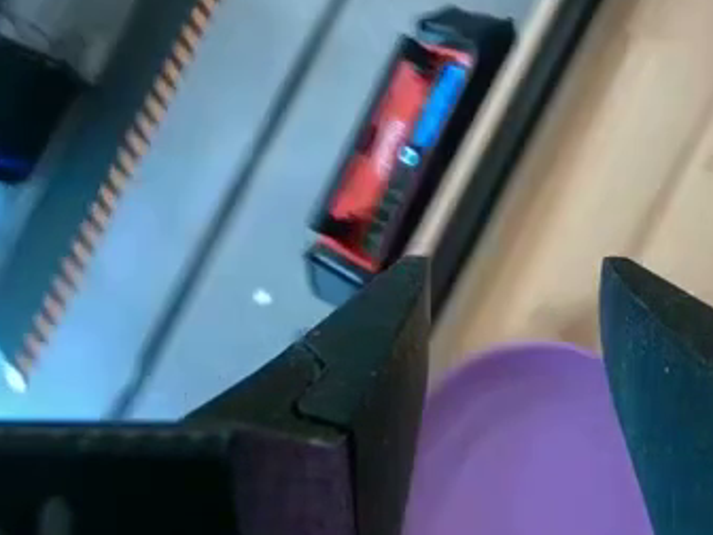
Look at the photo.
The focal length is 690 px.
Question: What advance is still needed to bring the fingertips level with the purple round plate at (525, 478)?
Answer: approximately 19.1 centimetres

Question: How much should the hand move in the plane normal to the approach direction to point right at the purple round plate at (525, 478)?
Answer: 2.4 centimetres to the right; 22.5 centimetres down

